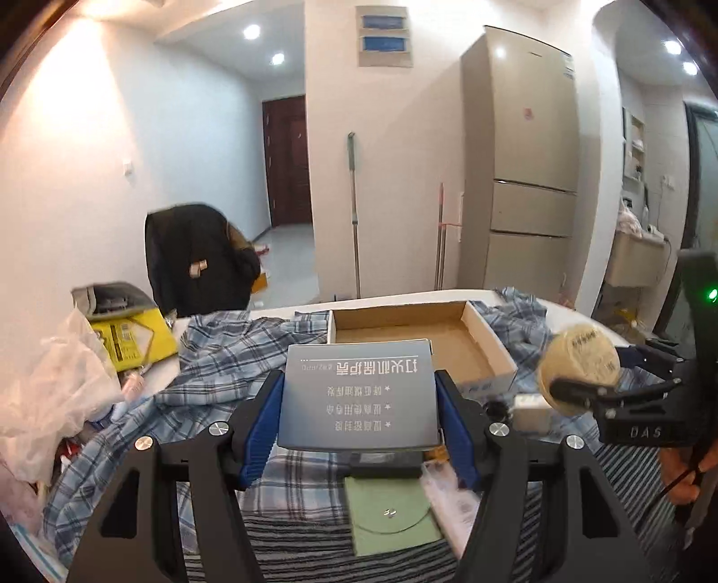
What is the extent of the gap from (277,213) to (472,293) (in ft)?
13.974

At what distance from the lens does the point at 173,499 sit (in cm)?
5.1

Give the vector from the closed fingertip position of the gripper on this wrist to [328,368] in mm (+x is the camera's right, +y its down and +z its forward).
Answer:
(-12, -8, -19)

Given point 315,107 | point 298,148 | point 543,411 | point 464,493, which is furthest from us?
point 298,148

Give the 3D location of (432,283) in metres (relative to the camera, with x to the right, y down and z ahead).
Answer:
(0.499, -0.133, 1.821)

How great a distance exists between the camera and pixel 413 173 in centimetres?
150.9

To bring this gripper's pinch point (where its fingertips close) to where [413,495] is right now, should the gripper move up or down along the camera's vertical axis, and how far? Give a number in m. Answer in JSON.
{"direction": "down", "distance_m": 0.144}

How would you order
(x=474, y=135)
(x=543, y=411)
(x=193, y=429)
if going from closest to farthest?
1. (x=543, y=411)
2. (x=193, y=429)
3. (x=474, y=135)

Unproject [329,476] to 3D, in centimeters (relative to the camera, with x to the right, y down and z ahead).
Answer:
(-3.0, 17.7, 24.0)

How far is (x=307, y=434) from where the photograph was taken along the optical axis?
96mm

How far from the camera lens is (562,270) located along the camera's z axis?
1242mm

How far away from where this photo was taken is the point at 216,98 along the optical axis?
2136 mm

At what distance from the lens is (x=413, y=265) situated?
5.818 ft

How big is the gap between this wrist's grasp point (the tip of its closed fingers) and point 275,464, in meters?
0.193

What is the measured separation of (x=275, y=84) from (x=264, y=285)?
3443 mm

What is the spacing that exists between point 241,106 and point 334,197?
8.855ft

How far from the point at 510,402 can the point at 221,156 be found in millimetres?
3369

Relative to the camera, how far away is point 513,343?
40.6 cm

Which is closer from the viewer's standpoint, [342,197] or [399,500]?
[399,500]

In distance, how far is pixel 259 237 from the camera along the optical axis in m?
3.846

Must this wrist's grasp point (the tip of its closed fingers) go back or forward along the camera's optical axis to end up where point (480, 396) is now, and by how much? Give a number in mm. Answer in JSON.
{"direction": "forward", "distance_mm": 191}

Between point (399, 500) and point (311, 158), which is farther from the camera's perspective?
point (311, 158)

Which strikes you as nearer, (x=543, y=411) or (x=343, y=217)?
(x=543, y=411)

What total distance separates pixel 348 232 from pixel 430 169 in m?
0.647

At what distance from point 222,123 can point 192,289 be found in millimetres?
2404

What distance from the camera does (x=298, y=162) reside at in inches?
151.43

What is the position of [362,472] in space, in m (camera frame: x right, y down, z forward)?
(0.004, 0.162, 0.229)
